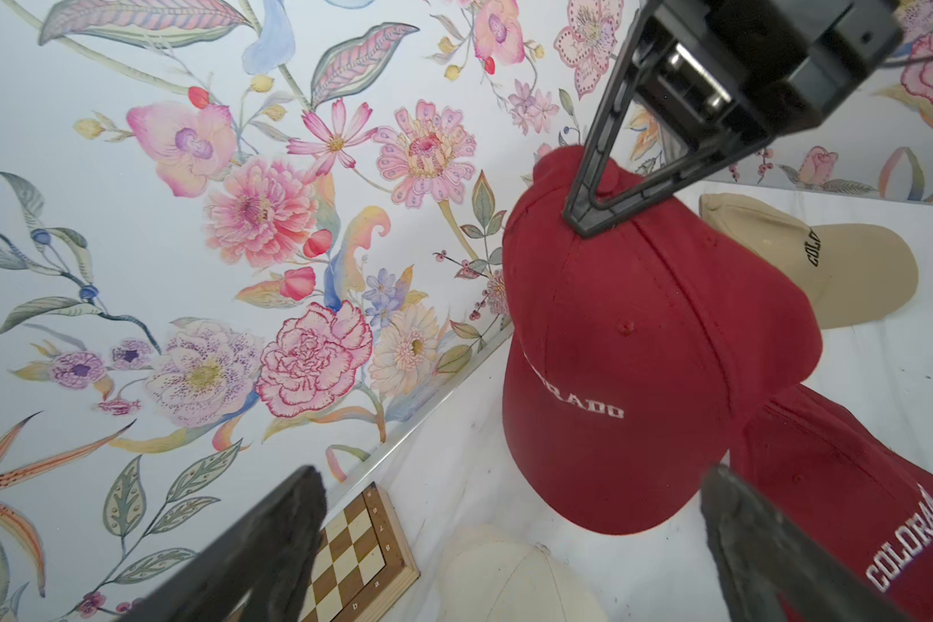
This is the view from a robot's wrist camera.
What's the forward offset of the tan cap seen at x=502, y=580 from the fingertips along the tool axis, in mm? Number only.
100
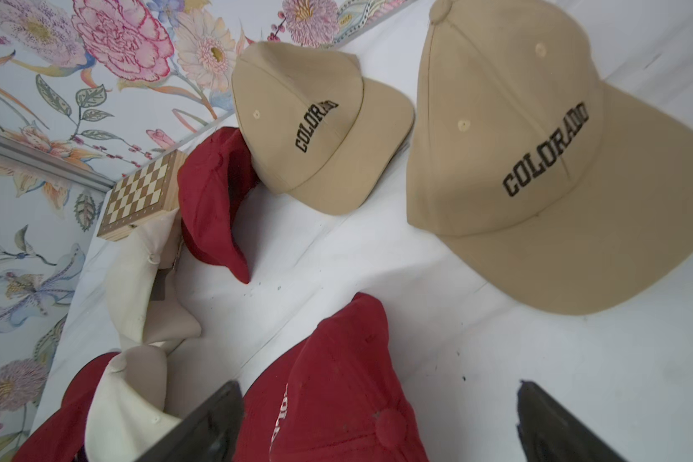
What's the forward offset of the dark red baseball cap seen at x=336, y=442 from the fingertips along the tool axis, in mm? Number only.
27
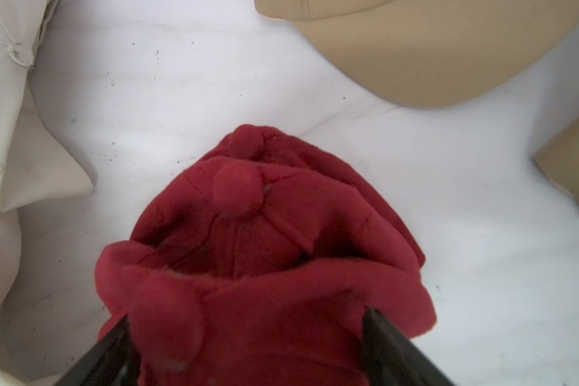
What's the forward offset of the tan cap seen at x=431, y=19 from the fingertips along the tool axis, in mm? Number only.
128
